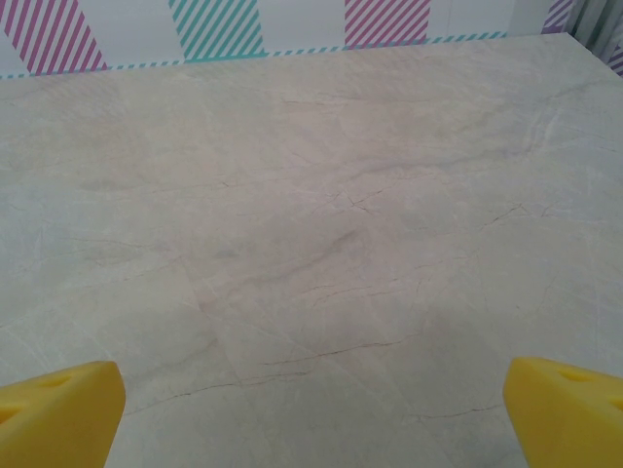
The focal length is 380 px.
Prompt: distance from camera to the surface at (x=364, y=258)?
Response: Roughly 20.9 cm

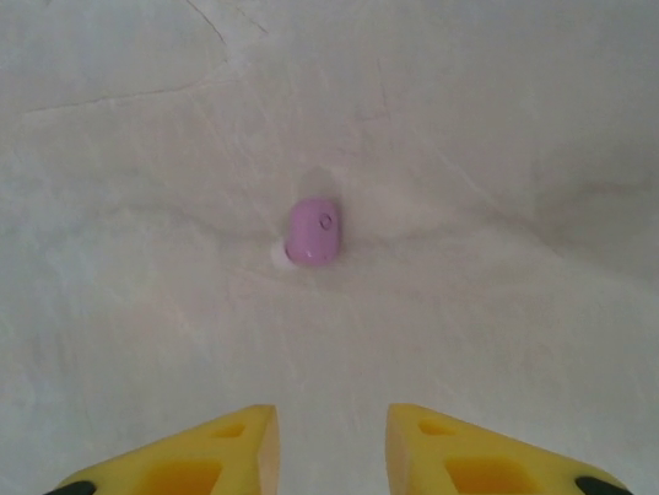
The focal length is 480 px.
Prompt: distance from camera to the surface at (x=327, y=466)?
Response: Roughly 16.9 cm

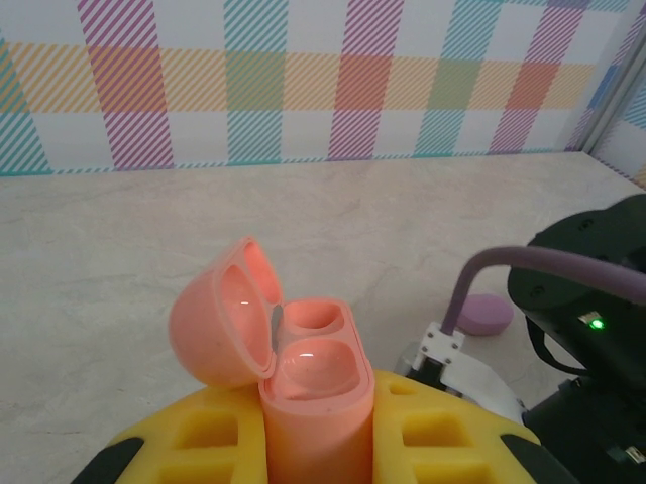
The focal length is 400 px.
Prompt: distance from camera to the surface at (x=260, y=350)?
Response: Roughly 7.5 cm

